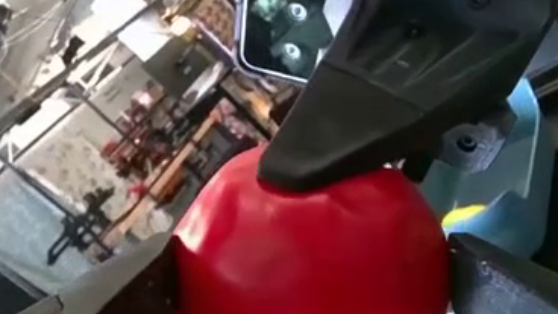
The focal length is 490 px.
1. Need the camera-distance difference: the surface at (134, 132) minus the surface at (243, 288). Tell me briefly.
Approximately 4098mm.
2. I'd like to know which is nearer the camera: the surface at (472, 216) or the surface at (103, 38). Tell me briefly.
Should be the surface at (472, 216).
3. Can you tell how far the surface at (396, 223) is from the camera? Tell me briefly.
94mm or so.
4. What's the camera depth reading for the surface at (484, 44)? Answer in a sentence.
The camera is 109mm from the surface at (484, 44).
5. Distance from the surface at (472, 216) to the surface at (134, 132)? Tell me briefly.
Close to 4042mm.
